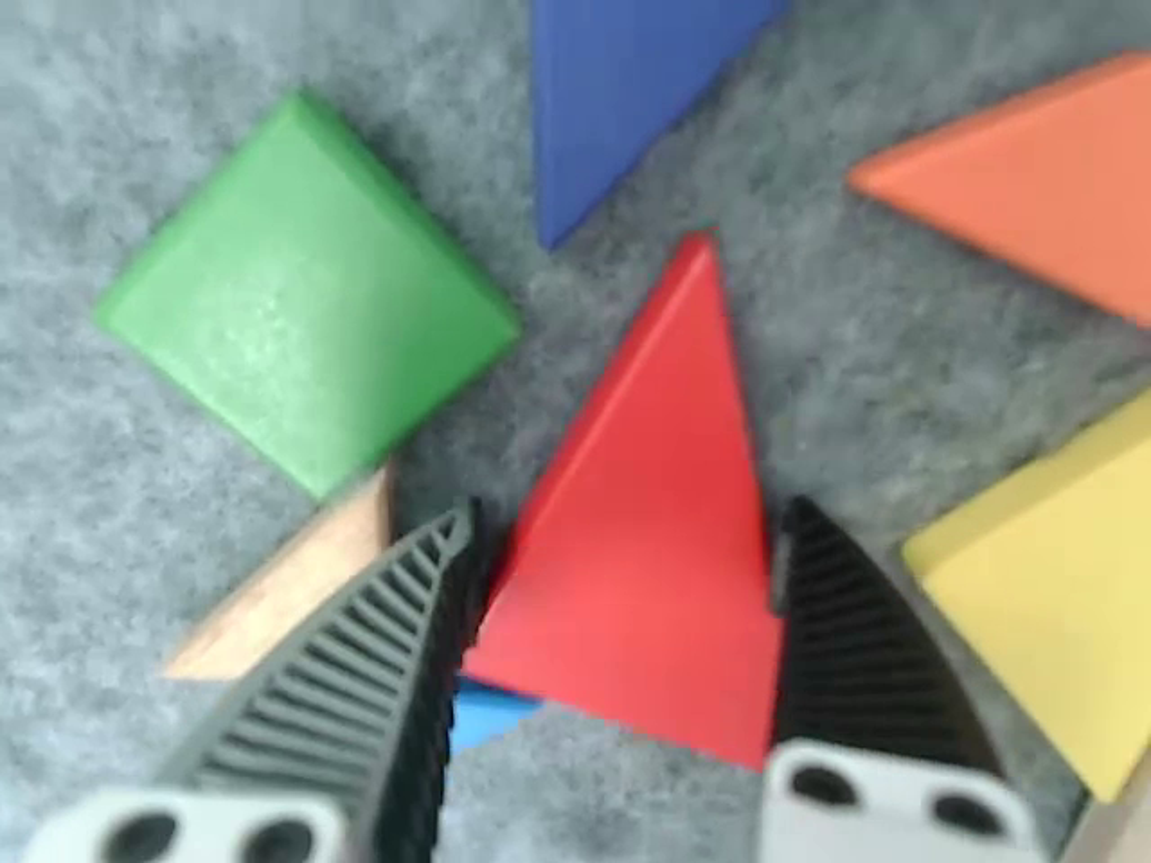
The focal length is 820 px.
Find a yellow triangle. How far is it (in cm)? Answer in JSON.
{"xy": [1061, 574], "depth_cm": 11.7}
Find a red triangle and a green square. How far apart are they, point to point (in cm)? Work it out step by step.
Red triangle: pixel (641, 538), depth ~ 10.9 cm
Green square: pixel (306, 317), depth ~ 9.3 cm
Gap in the image plane ~ 4.8 cm
Depth gap = 10.9 - 9.3 = 1.6 cm
Total distance = sqrt(gap in the image plane**2 + depth gap**2) = sqrt(4.8**2 + 1.6**2) = 5.1 cm
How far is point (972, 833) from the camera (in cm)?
6.8
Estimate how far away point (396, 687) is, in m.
0.086
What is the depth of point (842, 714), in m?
0.083
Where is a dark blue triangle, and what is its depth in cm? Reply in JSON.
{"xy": [623, 92], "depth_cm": 8.2}
